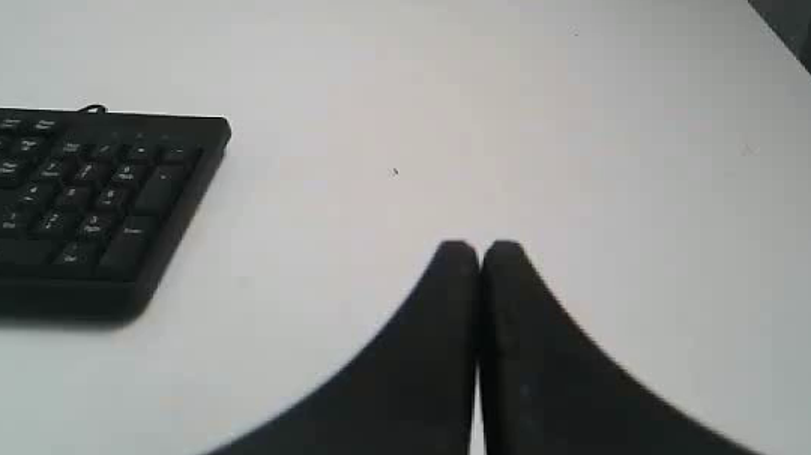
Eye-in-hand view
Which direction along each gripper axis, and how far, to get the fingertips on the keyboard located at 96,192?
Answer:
left: 0.171 meters, down: 0.075 meters and forward: 0.213 meters
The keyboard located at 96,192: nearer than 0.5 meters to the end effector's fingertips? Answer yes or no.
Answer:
yes
